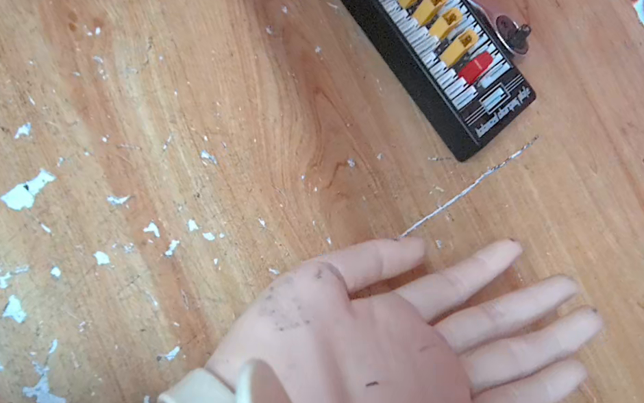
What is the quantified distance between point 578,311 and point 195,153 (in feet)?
0.64

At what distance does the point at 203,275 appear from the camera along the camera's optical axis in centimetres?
19.7

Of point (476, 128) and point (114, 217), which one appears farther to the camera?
point (476, 128)

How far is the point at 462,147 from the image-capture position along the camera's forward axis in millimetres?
275

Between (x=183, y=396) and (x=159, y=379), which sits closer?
(x=183, y=396)

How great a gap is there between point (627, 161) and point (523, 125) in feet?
0.32

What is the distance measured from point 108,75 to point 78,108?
2.1 cm

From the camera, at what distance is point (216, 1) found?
0.832ft

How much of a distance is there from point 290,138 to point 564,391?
0.555 ft

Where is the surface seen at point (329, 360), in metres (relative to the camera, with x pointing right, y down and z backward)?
(0.002, 0.048, -0.145)

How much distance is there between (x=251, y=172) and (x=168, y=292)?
6.8 cm

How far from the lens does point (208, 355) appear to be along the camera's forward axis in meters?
0.18

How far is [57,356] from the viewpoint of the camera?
164 mm

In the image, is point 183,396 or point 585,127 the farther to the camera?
point 585,127

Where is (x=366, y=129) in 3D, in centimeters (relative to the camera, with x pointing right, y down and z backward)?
(2.4, -3.6, -26.3)

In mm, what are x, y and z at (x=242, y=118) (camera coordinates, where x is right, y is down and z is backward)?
(-40, -37, -234)

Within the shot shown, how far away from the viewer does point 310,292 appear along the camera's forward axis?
157 mm

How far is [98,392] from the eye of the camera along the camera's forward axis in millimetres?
165

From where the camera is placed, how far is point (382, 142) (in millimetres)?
264

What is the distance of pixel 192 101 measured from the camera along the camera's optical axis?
0.743ft

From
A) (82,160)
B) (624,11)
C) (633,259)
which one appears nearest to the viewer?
(82,160)

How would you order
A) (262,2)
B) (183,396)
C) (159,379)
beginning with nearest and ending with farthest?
(183,396) → (159,379) → (262,2)

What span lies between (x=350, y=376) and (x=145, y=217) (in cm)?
11.0
